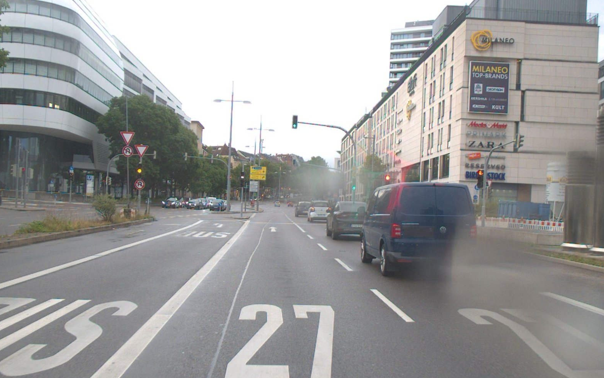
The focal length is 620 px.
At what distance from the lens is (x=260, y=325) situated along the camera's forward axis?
7.82 metres

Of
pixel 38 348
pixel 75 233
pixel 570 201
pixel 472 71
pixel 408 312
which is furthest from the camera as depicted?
pixel 472 71

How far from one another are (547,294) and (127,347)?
25.4 ft

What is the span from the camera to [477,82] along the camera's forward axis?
67.9 metres

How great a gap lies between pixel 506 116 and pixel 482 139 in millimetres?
3480

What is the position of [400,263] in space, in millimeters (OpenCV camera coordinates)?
(1989, 1433, 12561)

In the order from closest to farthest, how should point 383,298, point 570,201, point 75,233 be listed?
1. point 383,298
2. point 570,201
3. point 75,233

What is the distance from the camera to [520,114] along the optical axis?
6843 centimetres

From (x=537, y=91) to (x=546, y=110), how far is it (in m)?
2.24

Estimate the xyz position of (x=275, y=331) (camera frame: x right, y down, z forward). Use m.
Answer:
(-0.32, 1.64, 7.45)

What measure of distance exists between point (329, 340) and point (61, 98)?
3121 inches

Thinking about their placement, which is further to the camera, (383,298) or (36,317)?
(383,298)

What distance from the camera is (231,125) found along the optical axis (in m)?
72.0

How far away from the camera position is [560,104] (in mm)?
68543

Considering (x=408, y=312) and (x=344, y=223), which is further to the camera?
(x=344, y=223)

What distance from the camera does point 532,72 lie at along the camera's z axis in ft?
225

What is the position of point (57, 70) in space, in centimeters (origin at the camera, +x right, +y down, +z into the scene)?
(-3117, -1429, 7830)

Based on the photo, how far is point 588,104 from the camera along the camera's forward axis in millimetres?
68713

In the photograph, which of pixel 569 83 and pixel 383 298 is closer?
pixel 383 298

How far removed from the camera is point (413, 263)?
1259cm

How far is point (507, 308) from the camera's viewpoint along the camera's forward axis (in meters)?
9.33

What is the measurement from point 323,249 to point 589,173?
28.4 feet

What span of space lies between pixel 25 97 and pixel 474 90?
53756mm
